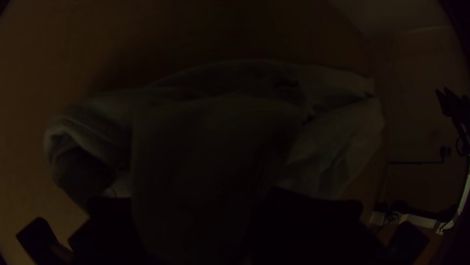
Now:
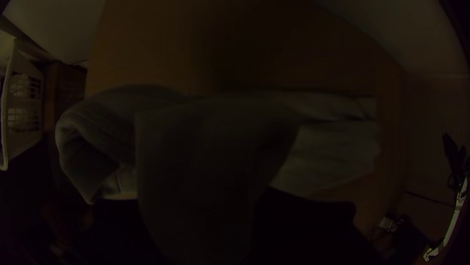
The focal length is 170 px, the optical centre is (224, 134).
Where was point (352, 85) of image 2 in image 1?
[289, 35]
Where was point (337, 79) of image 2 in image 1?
[245, 24]
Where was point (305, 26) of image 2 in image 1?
out of view
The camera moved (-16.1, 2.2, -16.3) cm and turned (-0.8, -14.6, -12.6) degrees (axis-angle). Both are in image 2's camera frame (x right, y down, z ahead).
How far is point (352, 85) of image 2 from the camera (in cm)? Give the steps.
Match in image 1: (289, 35)
Lens distortion: too large to triangulate
Depth by eye ≈ 29.3 cm
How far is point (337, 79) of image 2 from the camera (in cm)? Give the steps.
Match in image 1: (245, 24)
Lens distortion: too large to triangulate
Depth by eye ≈ 28.2 cm
